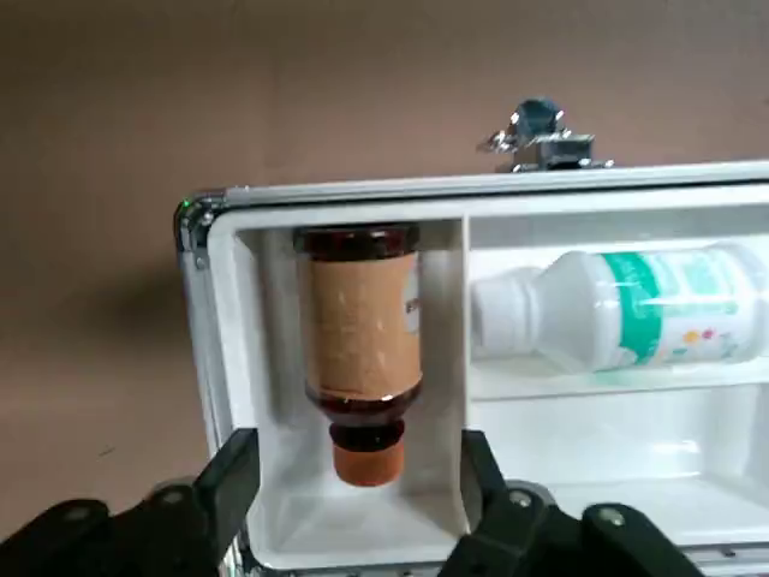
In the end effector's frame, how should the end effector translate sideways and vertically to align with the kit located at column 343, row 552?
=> Left 0.9 cm and down 5.4 cm
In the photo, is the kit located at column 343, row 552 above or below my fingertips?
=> Below
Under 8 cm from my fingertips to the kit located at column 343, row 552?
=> Yep
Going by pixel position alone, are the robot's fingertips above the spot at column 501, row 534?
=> Yep
